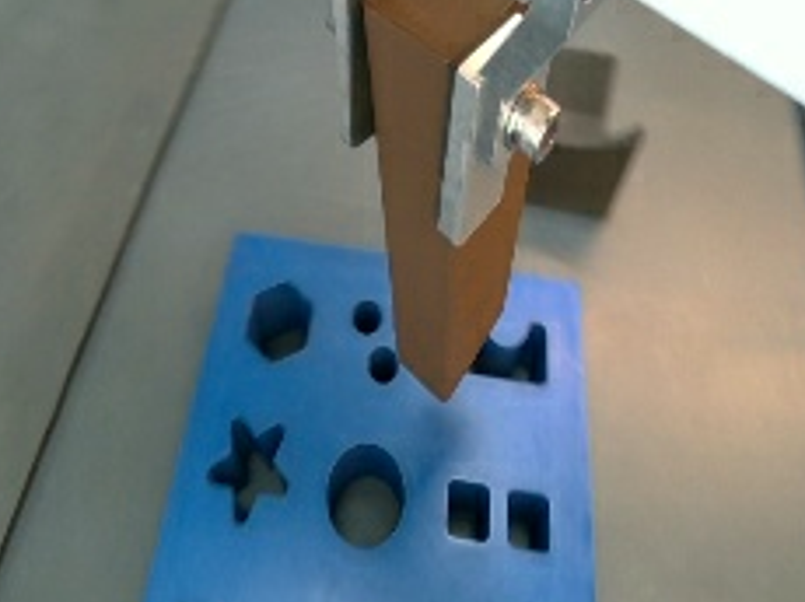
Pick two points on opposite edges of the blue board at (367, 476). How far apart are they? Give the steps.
Real span ~ 23.0 cm
Edges: (176, 476), (589, 476)
Span in pixels = 589 - 176 = 413 px
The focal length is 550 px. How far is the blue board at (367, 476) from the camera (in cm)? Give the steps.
Distance = focal length * real span / span in pixels = 550 * 23.0 / 413 = 30.6 cm
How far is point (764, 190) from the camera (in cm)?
44.4
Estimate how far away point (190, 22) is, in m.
0.50
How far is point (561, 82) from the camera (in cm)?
46.3
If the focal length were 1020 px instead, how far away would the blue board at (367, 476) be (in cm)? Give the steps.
Distance = focal length * real span / span in pixels = 1020 * 23.0 / 413 = 56.8 cm
